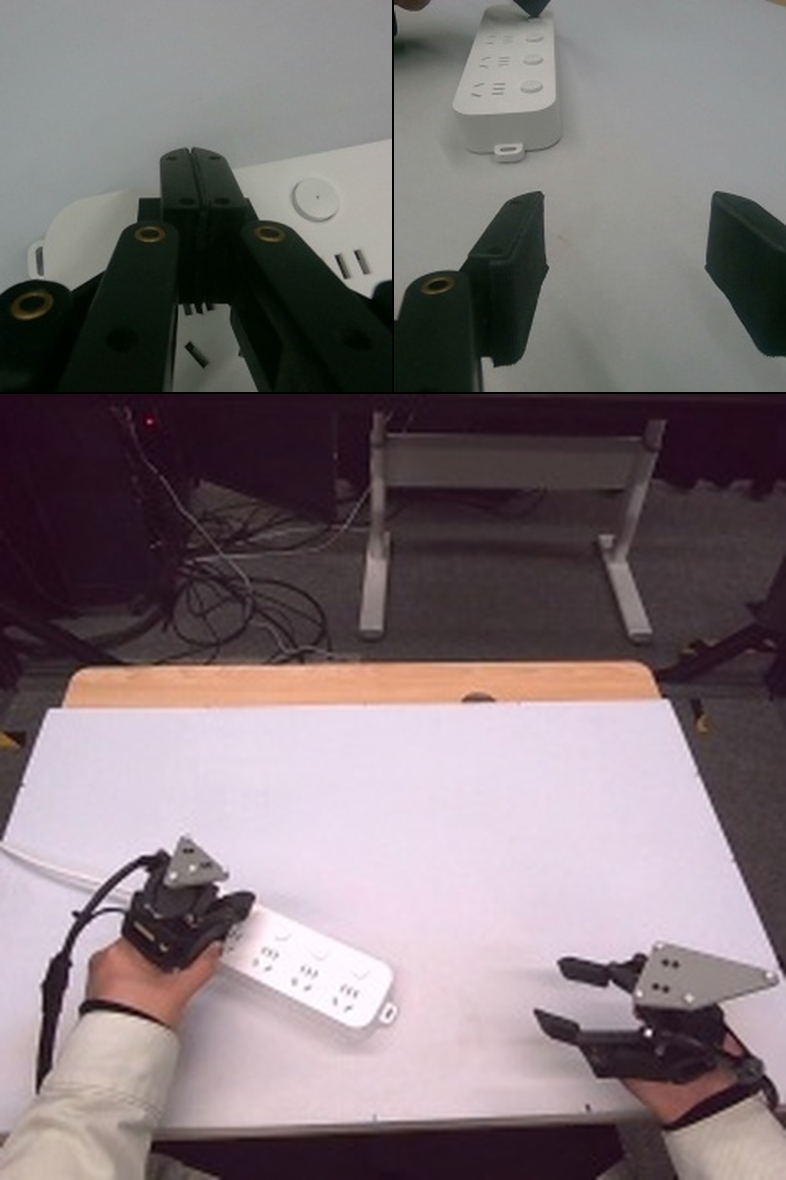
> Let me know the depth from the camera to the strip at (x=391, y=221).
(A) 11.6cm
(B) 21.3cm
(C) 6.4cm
A
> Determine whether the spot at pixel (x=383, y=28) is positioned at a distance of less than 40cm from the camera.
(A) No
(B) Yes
B
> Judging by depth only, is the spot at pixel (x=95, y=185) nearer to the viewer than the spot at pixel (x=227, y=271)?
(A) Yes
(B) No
B
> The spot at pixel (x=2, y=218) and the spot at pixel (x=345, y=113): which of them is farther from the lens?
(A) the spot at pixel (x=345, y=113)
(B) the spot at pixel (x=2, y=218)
A
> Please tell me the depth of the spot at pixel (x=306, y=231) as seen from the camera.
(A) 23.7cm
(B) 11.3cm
B
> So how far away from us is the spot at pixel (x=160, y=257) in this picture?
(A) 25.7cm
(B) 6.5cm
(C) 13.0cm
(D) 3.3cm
B
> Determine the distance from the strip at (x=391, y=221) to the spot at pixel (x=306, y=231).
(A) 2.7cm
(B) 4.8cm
A
